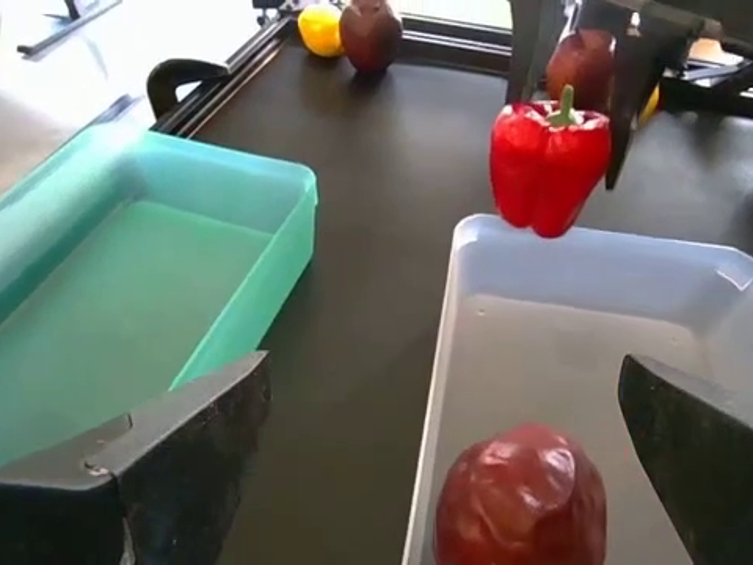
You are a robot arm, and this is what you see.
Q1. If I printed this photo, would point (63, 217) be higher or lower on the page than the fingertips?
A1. In the photo, point (63, 217) appears higher than the fingertips.

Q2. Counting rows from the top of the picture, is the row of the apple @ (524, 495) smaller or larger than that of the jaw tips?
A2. The row number is larger for the apple @ (524, 495).

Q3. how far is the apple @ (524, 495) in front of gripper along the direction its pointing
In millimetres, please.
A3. 60mm or so.

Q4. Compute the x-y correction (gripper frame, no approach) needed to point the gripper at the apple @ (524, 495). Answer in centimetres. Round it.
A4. Aligning the claw with the apple @ (524, 495) in gripper coordinates takes 4cm right and 9cm down.

